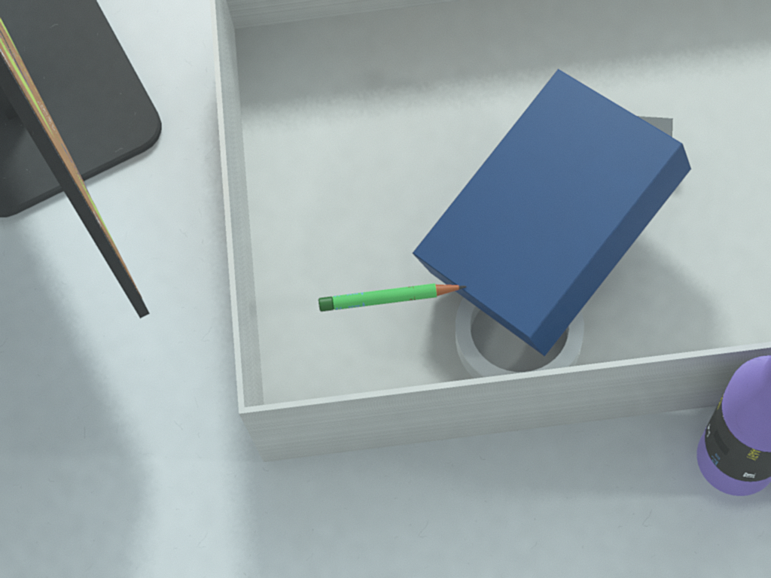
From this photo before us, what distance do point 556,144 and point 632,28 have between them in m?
0.211

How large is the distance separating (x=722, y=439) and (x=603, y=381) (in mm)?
90

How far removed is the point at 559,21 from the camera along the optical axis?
1.184 metres

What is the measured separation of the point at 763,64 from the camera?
1.154 m

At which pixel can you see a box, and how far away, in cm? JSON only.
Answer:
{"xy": [553, 210], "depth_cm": 100.6}

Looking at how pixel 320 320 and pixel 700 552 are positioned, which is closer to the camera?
pixel 700 552

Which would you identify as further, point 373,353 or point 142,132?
point 142,132

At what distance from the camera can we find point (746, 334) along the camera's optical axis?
1.060 meters

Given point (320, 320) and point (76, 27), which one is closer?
point (320, 320)

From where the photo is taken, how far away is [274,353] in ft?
3.533

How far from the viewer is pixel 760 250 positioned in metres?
1.087

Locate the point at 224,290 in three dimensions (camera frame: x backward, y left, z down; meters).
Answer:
(-1.105, 0.130, 0.001)

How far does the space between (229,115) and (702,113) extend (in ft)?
1.293

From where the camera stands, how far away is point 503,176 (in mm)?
1029

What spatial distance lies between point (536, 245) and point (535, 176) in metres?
0.056

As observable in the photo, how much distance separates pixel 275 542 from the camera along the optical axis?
1.020 meters

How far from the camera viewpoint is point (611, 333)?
41.99 inches

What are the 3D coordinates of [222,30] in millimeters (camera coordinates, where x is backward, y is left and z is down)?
(-1101, 132, -209)
